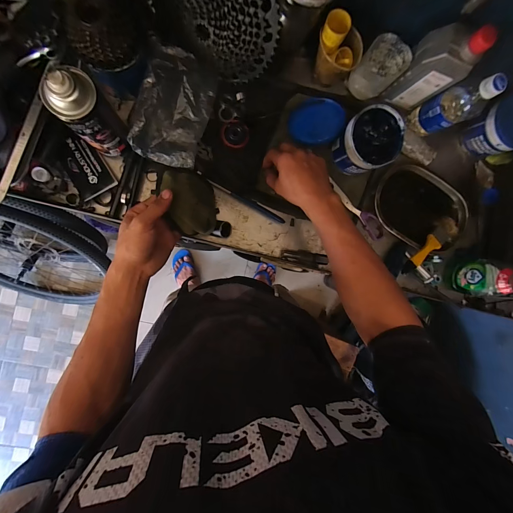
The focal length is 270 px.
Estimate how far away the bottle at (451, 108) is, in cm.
48.3
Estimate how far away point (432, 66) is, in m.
0.43
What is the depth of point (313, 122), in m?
0.50
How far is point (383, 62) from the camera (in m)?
0.46
